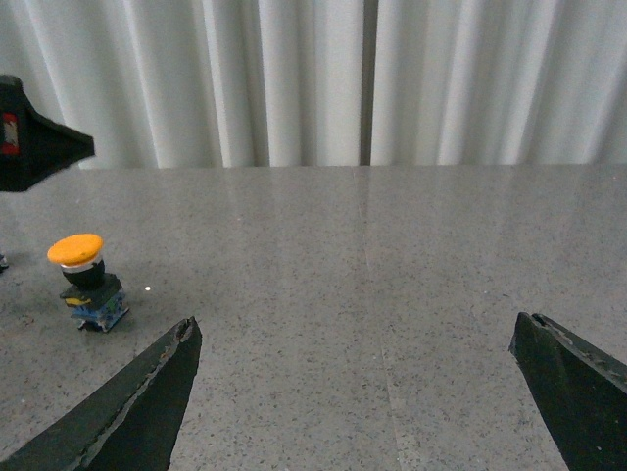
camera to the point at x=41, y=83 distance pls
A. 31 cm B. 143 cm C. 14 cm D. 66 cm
D
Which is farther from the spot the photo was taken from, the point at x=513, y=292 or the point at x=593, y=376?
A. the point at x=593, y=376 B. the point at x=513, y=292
B
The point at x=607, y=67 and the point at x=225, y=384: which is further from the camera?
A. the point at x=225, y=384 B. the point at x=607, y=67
B
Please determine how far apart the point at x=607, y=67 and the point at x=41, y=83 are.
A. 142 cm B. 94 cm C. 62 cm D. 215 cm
B
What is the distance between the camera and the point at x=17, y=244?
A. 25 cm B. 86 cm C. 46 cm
C
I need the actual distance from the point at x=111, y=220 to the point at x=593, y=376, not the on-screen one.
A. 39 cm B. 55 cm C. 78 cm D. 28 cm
B
